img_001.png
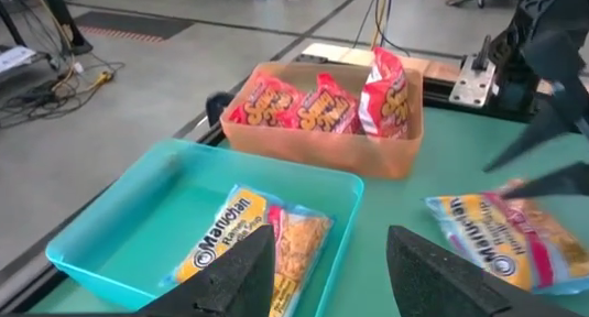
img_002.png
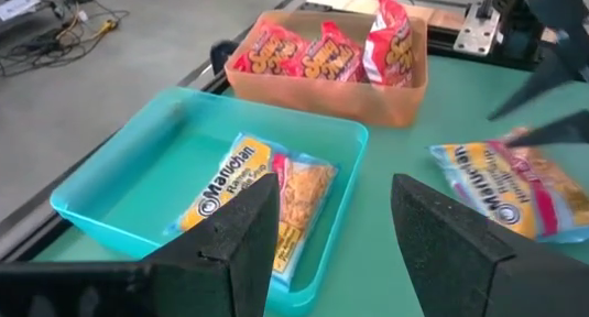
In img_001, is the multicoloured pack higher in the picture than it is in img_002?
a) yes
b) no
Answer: b
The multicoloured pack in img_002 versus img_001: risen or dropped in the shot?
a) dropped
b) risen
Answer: b
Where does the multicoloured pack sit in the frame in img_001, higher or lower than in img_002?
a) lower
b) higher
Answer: a
